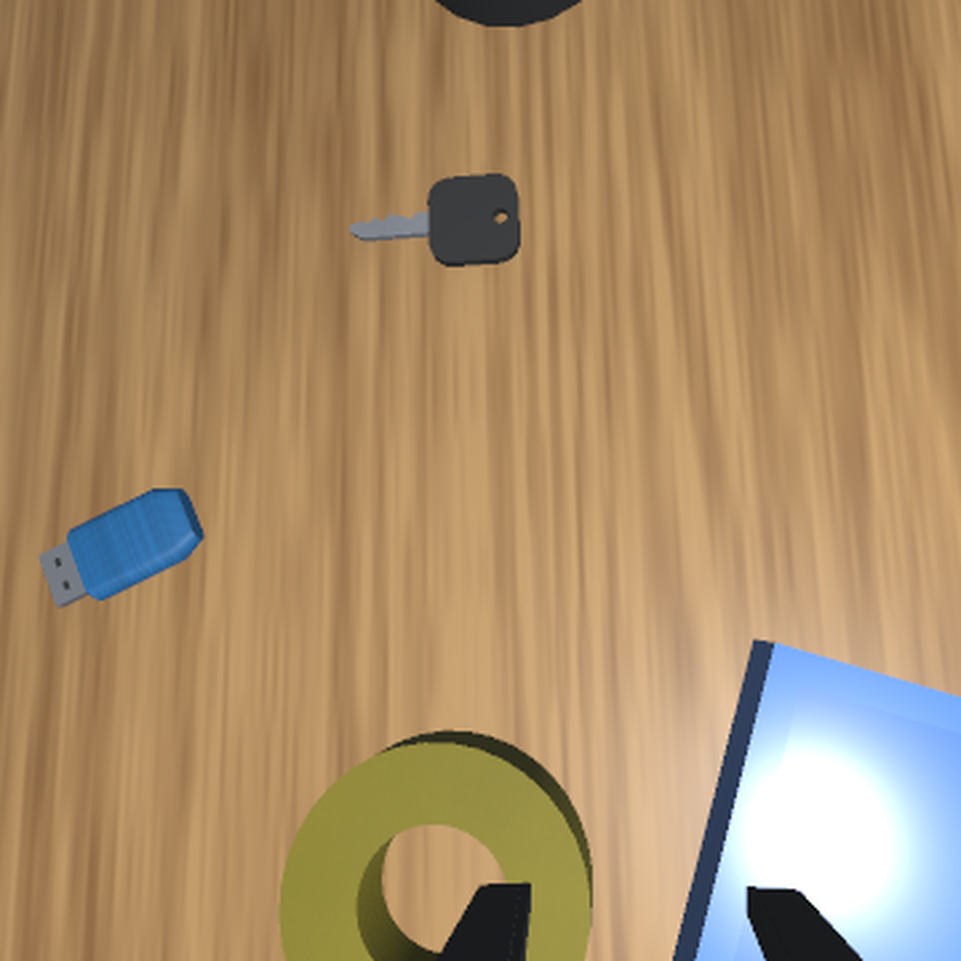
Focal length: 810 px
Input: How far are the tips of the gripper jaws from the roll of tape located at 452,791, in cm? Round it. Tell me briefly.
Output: Around 5 cm to the roll of tape located at 452,791.
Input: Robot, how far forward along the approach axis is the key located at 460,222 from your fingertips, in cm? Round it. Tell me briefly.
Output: Roughly 7 cm.
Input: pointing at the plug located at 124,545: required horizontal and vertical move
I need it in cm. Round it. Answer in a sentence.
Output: Shift it 12 cm to the left and 6 cm up.
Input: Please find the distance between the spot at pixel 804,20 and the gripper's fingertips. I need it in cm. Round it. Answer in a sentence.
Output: I'd put it at 21 cm.
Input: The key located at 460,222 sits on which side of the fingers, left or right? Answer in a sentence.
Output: I'm going with left.
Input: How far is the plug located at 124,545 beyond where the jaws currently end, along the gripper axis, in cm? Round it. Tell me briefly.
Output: Looks like 5 cm.
